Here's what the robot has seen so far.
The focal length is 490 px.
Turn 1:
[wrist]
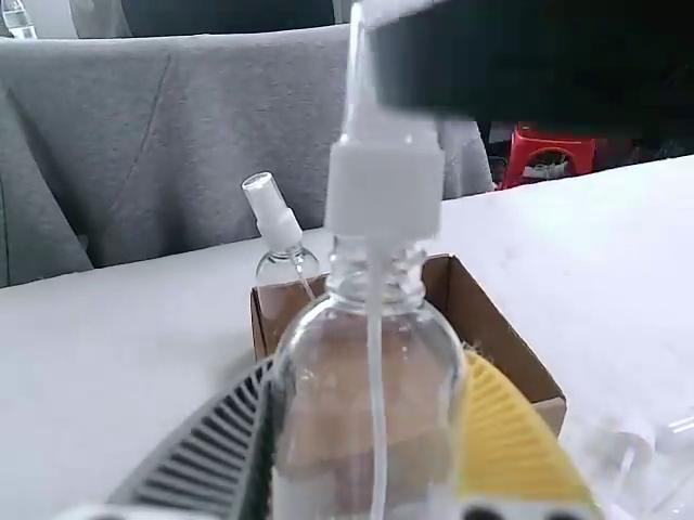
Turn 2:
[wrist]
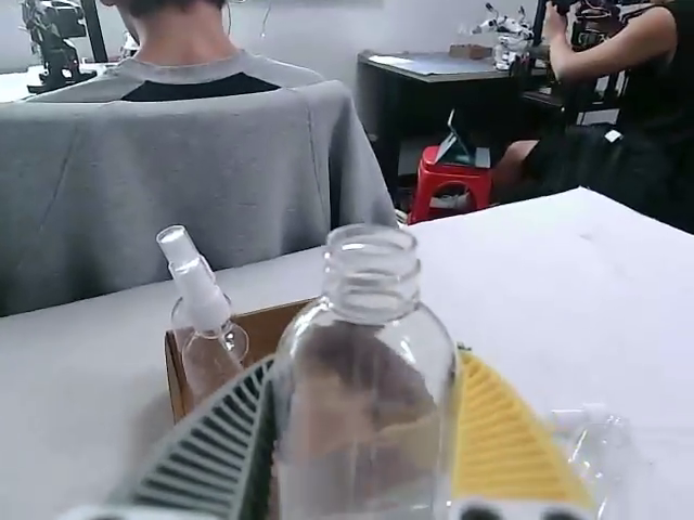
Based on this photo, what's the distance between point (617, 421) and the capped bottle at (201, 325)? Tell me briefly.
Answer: Somewhere around 0.316 meters.
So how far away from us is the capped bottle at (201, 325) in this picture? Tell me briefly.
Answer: Looks like 0.298 meters.
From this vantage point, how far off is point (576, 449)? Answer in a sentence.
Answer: It's roughly 0.354 meters from the lens.
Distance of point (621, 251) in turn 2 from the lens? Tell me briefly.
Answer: 0.599 meters from the camera.
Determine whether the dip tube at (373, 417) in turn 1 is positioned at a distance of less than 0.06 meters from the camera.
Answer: no
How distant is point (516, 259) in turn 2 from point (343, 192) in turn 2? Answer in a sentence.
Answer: I get 0.226 meters.
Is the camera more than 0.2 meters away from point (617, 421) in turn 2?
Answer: yes
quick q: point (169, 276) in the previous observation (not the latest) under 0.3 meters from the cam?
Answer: no
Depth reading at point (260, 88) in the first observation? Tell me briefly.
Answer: Looks like 0.480 meters.
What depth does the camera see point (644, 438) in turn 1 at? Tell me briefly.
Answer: Depth: 0.294 meters.
